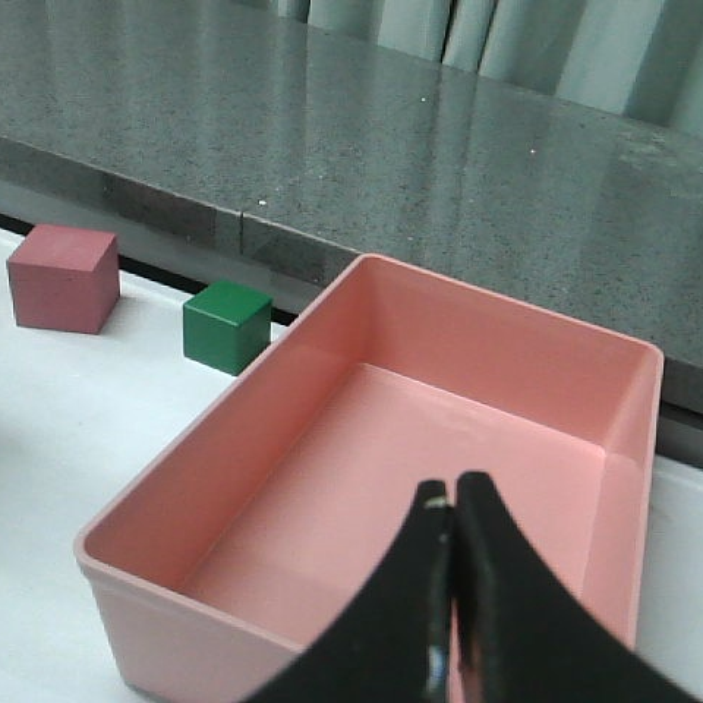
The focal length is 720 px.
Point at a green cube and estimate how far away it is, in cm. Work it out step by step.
Location: (227, 318)
Edge pixels: (227, 281), (227, 371)
Apparent size = 371 - 281 = 90 px
True size: about 7.2 cm
Distance = focal length * true size / apparent size = 720 * 7.2 / 90 = 57.6 cm
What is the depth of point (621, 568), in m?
0.379
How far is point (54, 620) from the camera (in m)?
0.383
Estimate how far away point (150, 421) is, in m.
0.513
